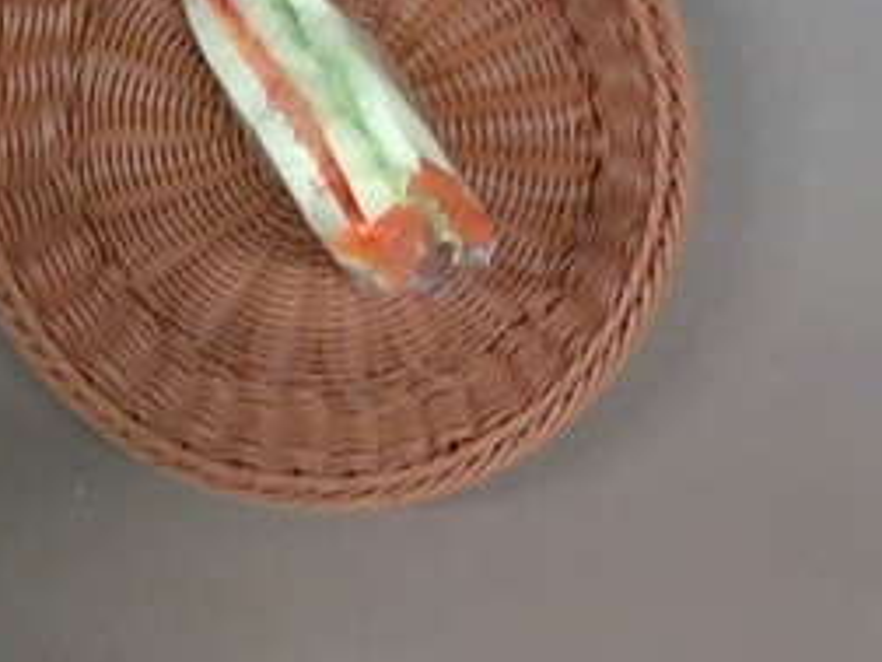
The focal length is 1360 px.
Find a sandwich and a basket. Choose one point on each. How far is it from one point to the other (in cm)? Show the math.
Sandwich: at (330, 120), depth ≈ 46.9 cm
Basket: at (96, 274), depth ≈ 57.3 cm
Offset in the image plane ≈ 12.2 cm
Depth offset = 57.3 - 46.9 = 10.4 cm
Distance = √(offset in the image plane² + depth offset²) = √(12.2² + 10.4²) = 16.0 cm
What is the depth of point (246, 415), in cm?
58.0
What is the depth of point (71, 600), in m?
0.64
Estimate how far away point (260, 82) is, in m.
0.49
